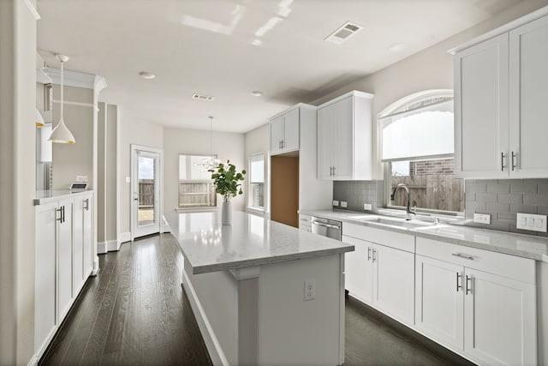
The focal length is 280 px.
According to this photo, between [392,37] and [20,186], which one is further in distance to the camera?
[392,37]

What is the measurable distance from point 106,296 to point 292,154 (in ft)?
10.4

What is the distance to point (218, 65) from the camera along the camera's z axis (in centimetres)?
349

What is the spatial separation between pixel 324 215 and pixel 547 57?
244cm

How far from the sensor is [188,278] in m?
3.16

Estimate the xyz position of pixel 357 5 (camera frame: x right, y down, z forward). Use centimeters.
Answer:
(69, -145, 228)

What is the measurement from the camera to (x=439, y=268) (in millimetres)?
2201

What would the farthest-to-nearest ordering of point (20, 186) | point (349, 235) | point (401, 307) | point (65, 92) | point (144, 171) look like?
1. point (144, 171)
2. point (65, 92)
3. point (349, 235)
4. point (401, 307)
5. point (20, 186)

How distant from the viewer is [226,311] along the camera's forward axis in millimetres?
1729

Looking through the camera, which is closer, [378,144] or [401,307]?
[401,307]

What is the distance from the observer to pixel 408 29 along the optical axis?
2.62 meters

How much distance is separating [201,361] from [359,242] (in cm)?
187

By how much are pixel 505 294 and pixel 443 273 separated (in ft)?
1.33

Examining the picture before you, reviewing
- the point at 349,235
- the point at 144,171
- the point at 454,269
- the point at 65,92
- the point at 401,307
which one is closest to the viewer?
the point at 454,269

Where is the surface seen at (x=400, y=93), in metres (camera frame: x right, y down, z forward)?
(1.49, -1.06, 3.29)

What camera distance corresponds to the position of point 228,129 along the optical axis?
25.5ft

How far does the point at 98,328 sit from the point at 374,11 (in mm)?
3708

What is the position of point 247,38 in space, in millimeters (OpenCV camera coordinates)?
(-264, -1466, 2812)

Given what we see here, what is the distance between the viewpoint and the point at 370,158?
3.66 meters

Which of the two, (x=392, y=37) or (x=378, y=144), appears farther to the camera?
(x=378, y=144)

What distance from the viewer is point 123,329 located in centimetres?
251

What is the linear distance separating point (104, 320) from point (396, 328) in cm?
277

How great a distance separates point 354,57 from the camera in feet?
10.5
